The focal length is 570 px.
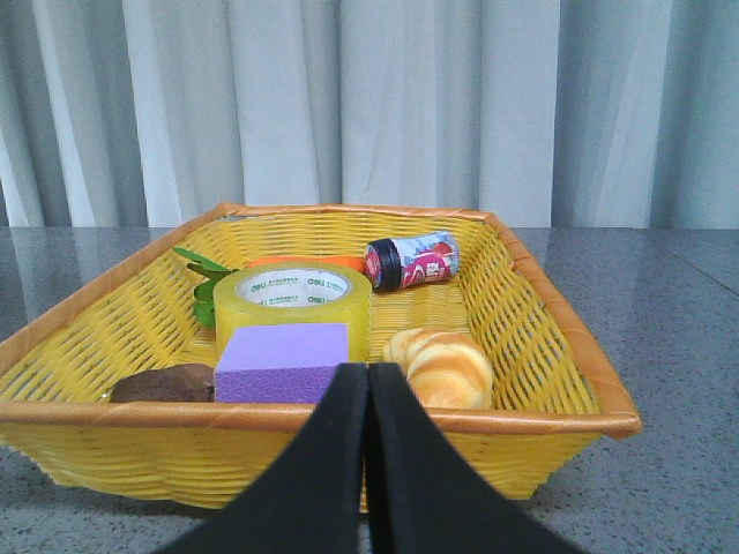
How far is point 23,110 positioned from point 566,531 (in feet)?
2.479

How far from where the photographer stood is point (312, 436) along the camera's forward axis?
8.3cm

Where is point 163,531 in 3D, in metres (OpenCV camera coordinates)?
(-0.091, 0.120, 0.257)

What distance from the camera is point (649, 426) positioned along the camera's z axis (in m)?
0.333

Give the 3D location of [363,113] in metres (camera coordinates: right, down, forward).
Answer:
(-0.003, -0.178, 0.674)

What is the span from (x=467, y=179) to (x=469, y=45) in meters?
0.160

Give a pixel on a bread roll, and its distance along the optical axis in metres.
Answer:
(440, 364), 0.307 metres

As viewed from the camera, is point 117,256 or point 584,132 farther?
point 584,132

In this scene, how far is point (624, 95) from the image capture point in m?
0.655

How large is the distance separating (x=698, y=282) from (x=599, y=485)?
13.57 inches

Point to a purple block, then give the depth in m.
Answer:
[282, 361], 0.256 m

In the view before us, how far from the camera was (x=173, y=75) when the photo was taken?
68.4 cm

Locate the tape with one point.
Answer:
(293, 302)

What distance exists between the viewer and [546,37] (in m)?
0.644

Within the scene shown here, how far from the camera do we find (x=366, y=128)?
681 millimetres

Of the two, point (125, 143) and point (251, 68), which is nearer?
point (251, 68)

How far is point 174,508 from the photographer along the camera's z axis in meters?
0.270

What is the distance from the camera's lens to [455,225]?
0.556 metres

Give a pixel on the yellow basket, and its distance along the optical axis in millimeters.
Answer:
[544,336], 317 millimeters

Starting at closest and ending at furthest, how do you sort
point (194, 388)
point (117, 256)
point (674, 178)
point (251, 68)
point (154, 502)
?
point (154, 502), point (194, 388), point (117, 256), point (251, 68), point (674, 178)

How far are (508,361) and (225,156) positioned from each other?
51.7 cm
